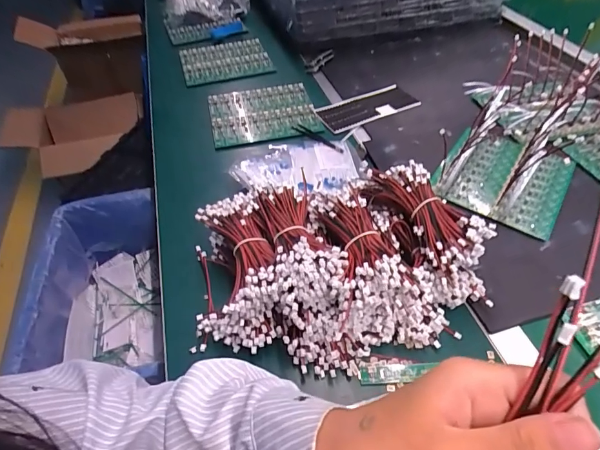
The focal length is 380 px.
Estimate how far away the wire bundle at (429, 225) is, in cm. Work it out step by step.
Endpoints: (392, 166), (492, 305)
True size ~ 21.6 cm
Size in pixels = sqrt((492 - 392)**2 + (305 - 166)**2) = 171 px
Distance from the camera = focal length * true size / size in pixels = 380 * 21.6 / 171 = 48.0 cm
